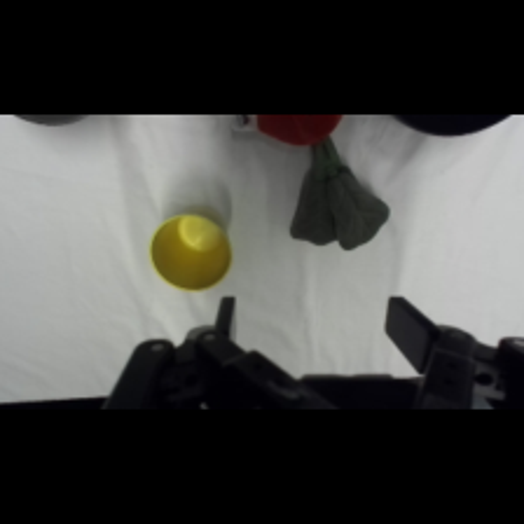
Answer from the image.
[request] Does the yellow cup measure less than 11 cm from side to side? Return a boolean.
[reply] True
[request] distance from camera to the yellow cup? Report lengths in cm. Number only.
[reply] 34.6
